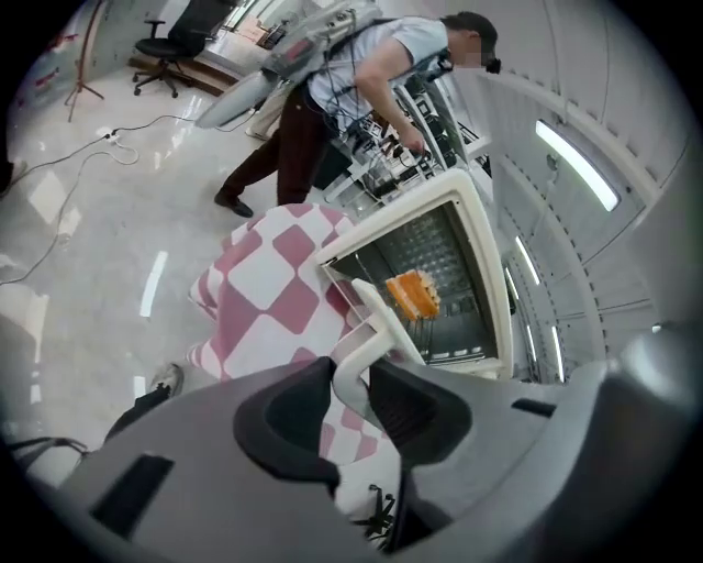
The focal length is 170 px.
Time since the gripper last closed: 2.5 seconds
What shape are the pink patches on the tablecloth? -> Diamond-like, with curved edges
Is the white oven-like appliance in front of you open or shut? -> It is open.
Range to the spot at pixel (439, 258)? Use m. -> Depth: 0.438 meters.
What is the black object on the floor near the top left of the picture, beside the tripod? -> It is an office chair on wheels.
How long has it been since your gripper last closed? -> 2.5 seconds
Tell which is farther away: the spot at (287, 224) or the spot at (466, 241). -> The spot at (287, 224) is the farther one.
